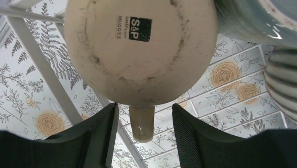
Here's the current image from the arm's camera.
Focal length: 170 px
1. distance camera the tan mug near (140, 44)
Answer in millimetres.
80 millimetres
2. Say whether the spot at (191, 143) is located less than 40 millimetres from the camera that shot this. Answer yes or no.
no
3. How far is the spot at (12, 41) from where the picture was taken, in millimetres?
221 millimetres
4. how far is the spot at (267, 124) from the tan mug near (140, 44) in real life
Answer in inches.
9.5 inches
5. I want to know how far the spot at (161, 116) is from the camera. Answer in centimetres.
23.8 centimetres
